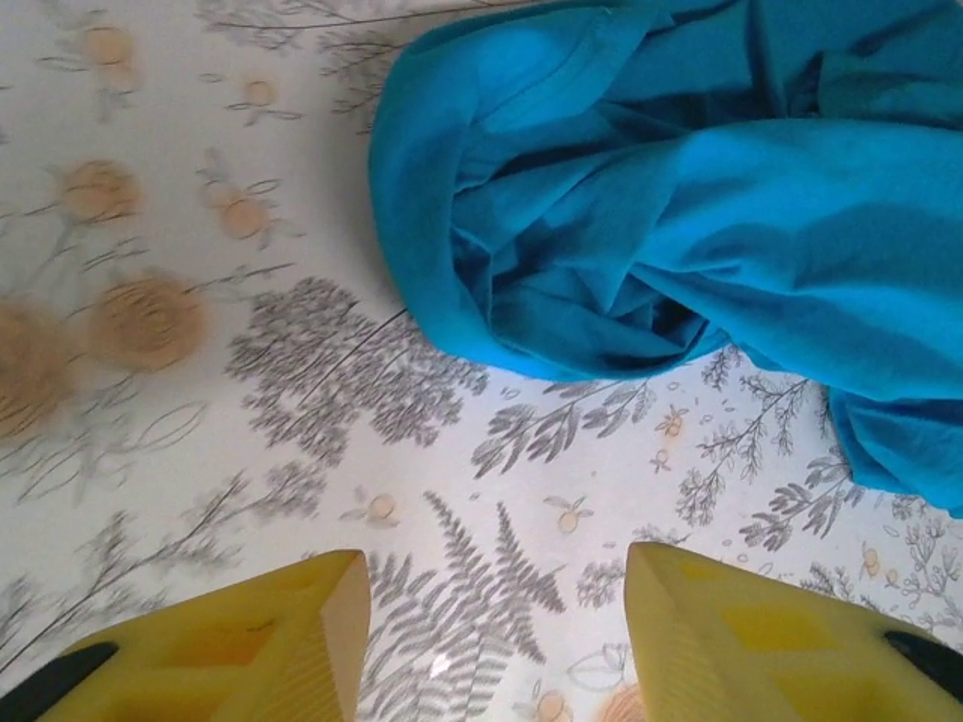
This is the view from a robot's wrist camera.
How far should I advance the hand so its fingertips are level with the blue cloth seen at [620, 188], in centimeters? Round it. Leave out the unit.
14
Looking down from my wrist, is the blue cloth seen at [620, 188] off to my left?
No
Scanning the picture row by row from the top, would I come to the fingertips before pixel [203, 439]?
No
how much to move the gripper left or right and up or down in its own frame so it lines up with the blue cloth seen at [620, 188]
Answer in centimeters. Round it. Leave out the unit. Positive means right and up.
4, 4
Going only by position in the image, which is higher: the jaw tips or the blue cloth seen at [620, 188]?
The blue cloth seen at [620, 188]
